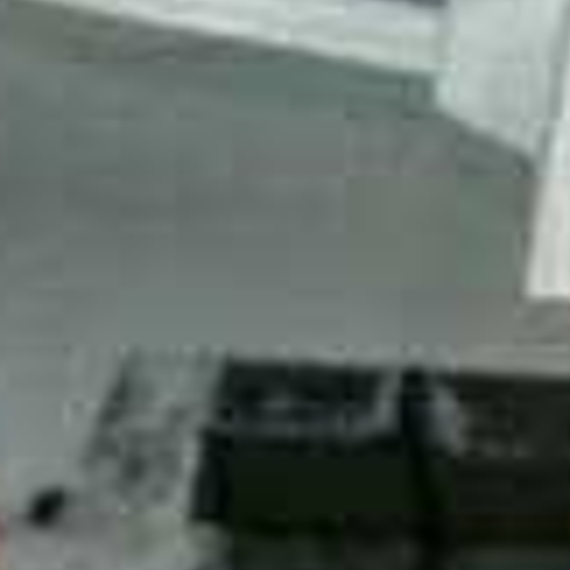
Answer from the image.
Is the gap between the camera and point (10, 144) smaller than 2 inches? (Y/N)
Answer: N
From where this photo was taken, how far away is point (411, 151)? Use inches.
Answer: Roughly 4.8 inches from the viewpoint.
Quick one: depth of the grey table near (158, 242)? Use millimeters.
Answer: I'd estimate 137 millimeters.
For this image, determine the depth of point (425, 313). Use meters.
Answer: It's about 0.133 meters away.
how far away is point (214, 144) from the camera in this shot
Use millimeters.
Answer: It's about 128 millimeters away.
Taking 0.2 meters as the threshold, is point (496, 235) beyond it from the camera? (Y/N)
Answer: N
